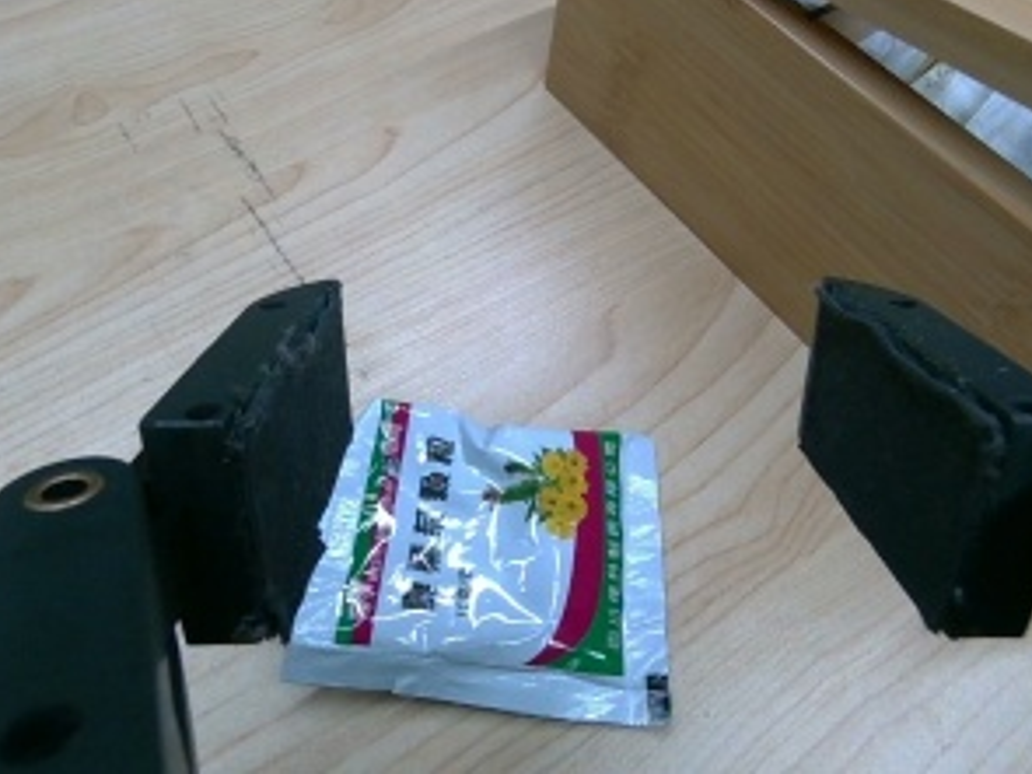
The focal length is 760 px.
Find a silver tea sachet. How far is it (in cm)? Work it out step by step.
Position in the image: (488, 558)
Endpoints: (474, 704), (513, 426)
Span in pixels = √((513 - 474)² + (704 - 426)²) = 281 px
Real span ≈ 6.2 cm
Distance from the camera = focal length · real span / span in pixels = 760 · 6.2 / 281 = 16.8 cm
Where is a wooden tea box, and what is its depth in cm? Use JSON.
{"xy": [837, 159], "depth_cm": 18.4}
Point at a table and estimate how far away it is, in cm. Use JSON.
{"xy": [50, 145], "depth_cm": 23.5}
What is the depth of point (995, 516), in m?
0.07
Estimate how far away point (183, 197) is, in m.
0.23
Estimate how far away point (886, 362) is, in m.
0.09
